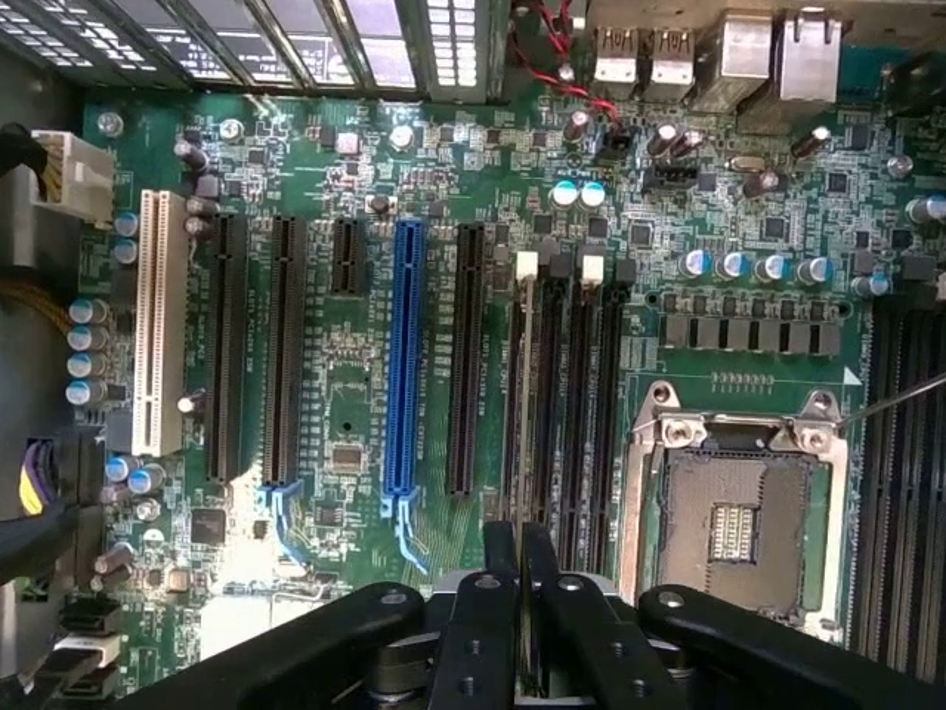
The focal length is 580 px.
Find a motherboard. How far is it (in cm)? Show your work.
Position in the image: (429, 321)
Edges: (85, 392), (870, 350)
Size in the image = √((870 − 85)² + (392 − 350)²) = 786 px
Real size ≈ 26.8 cm
Distance from the camera = focal length × real size ÷ size in the image = 580 × 26.8 ÷ 786 = 19.8 cm
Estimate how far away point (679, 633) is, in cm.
9.4
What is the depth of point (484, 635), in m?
0.088
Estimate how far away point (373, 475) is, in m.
0.202
